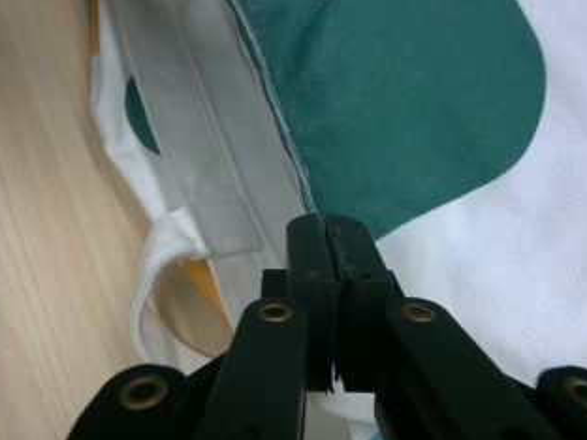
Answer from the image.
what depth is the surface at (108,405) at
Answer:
5.4 centimeters.
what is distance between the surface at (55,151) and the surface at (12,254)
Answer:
4.9 centimeters.
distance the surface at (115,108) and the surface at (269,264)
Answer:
9.2 centimeters.
